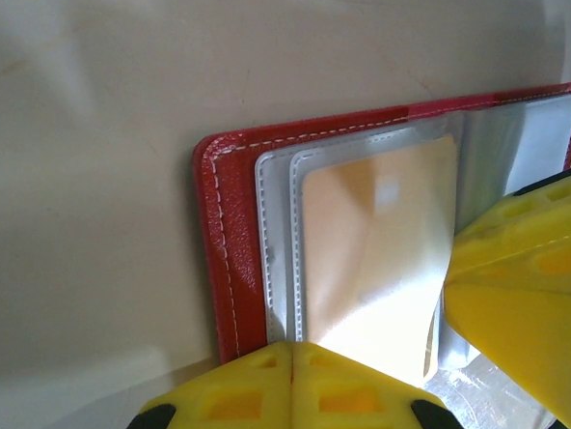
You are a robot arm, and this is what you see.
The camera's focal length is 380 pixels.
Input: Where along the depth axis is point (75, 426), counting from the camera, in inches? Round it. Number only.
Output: 3
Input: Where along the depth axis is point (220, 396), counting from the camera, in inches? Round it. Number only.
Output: 3
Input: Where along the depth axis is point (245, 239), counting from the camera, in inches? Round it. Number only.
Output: 3
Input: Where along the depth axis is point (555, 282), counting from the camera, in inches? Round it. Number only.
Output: 3
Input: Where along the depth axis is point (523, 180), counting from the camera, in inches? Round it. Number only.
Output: 5
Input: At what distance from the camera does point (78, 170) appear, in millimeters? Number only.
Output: 61
